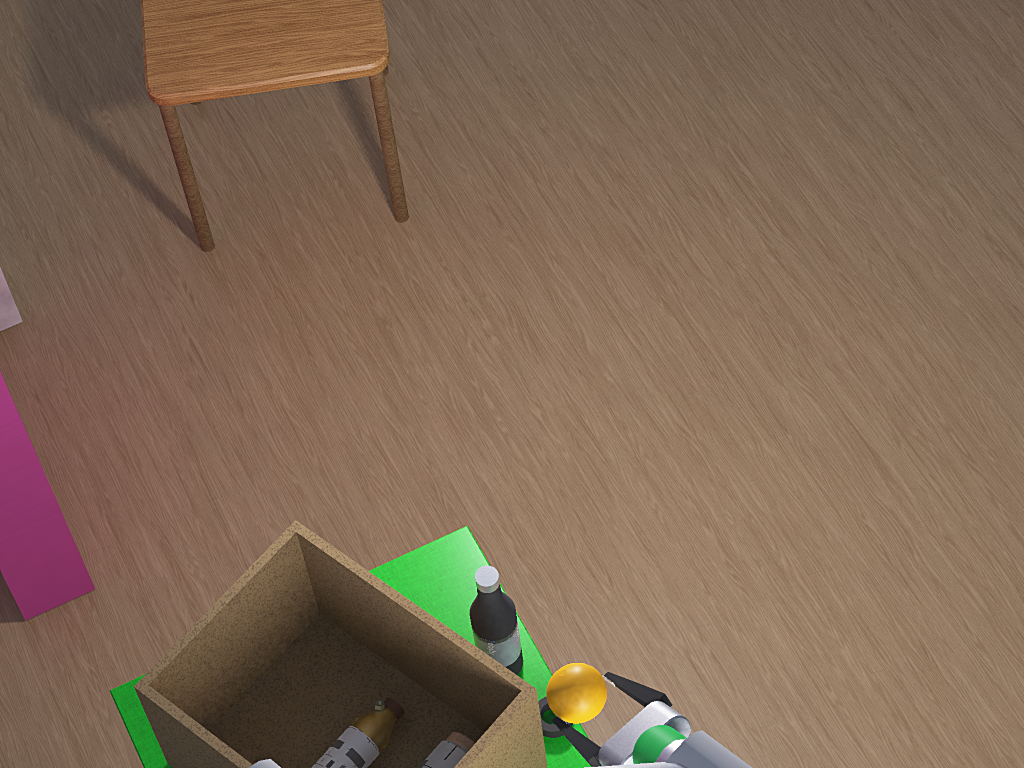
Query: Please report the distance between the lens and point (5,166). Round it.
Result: 4.8 meters
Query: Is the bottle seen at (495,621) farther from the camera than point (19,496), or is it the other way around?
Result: point (19,496)
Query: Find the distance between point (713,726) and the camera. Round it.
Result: 4.0 meters
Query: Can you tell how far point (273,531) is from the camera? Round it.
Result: 4.3 meters
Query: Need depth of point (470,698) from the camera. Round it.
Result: 3.1 meters
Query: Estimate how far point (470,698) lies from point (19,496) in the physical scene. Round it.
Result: 1.2 meters
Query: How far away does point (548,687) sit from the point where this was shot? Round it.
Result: 2.8 meters
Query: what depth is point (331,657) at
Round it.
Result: 3.2 meters
